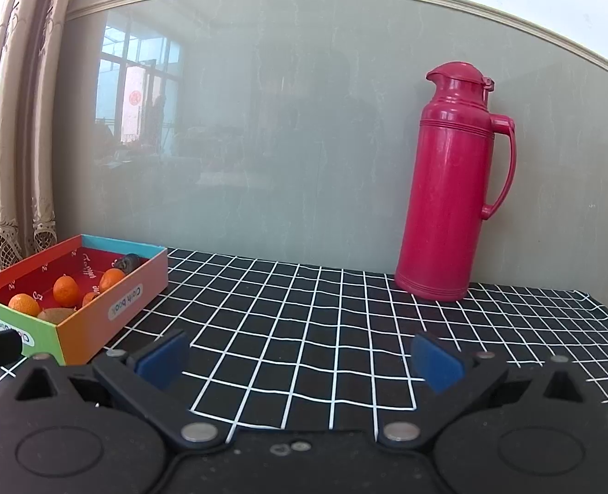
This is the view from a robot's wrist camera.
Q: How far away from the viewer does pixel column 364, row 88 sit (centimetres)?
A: Around 57.2 cm.
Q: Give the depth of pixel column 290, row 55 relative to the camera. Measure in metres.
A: The camera is 0.567 m from pixel column 290, row 55.
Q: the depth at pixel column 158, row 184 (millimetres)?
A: Approximately 657 mm.
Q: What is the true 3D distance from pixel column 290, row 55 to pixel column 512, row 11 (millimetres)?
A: approx 482 mm
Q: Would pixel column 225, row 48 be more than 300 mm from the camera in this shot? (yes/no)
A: yes
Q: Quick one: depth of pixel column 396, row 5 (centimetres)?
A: That's 51.7 cm.
